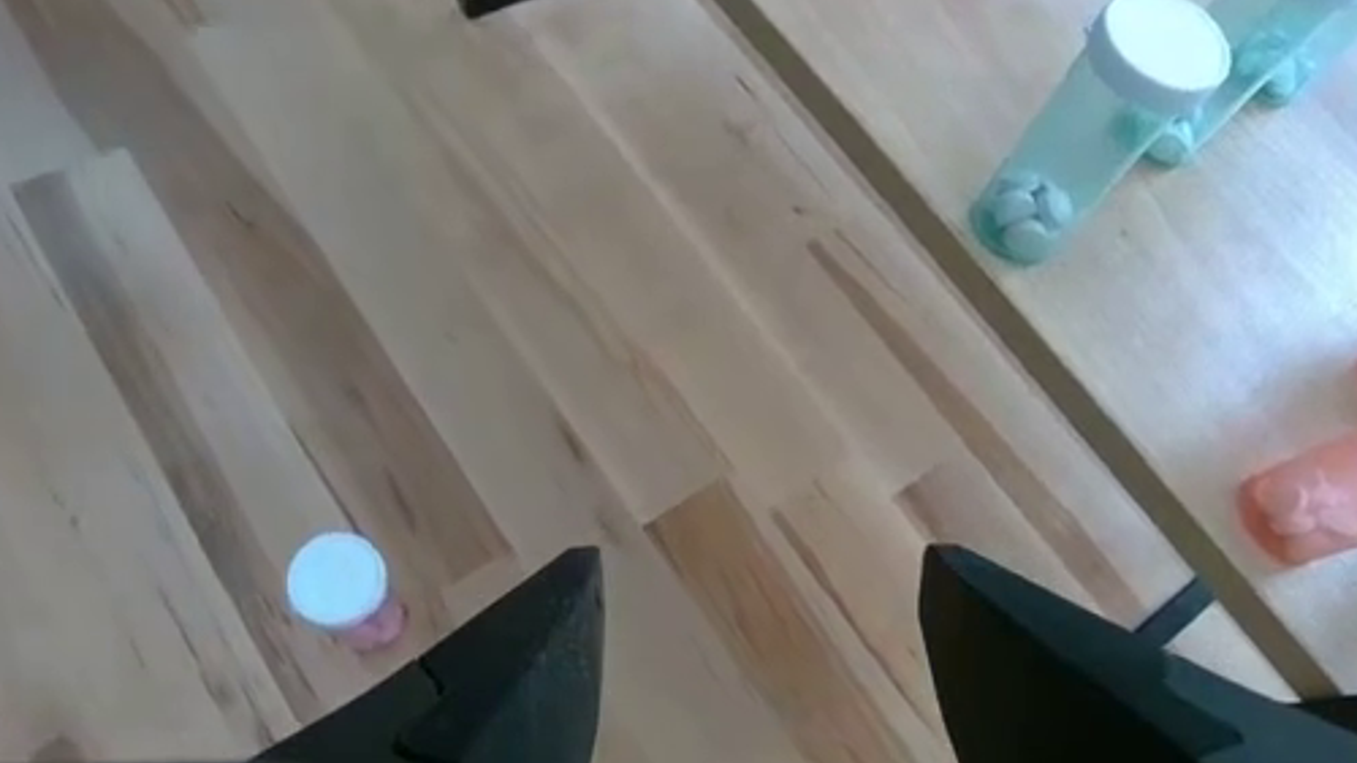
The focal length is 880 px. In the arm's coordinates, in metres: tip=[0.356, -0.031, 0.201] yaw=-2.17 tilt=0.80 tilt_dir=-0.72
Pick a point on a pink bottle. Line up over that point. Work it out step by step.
Pink bottle: pixel (340, 593)
Where the gripper would land: (648, 742)
Error right in the image ≈ -0.092 m
Error up in the image ≈ 0.032 m
Image right, in the arm's axes = (cos(yaw), sin(yaw)) = (cos(-2.17), sin(-2.17)) = (-0.564, -0.826)
Image up, in the arm's axes = (-sin(yaw), cos(yaw)) = (0.826, -0.564)
Move = error right · image right + error up · image up = -0.092 · (-0.564, -0.826) + 0.032 · (0.826, -0.564) = (0.078, 0.058) m
New position = tip + move = (0.356, -0.031) + (0.078, 0.058) = (0.434, 0.027) m
Length of the move = √(0.078² + 0.058²) = 0.097 m
Already lined up (within 0.02 m)? 0.097 ≥ 0.02, so no
